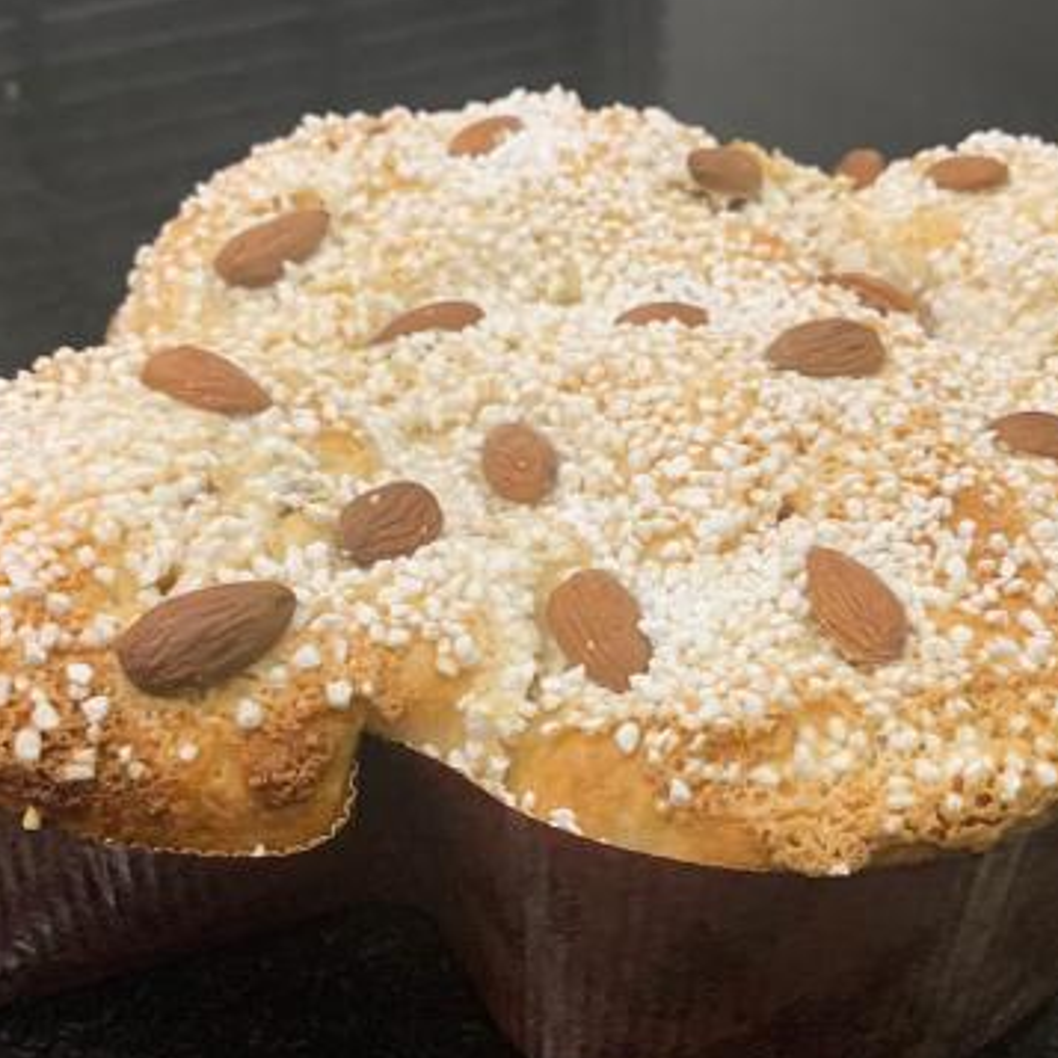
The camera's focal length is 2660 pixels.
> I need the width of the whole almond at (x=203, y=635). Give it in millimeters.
13
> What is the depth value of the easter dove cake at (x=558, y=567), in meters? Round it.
0.41
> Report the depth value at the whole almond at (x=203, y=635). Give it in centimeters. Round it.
38
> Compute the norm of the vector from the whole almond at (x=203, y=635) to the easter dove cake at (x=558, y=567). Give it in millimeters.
58
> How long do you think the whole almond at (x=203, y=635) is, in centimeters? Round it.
3
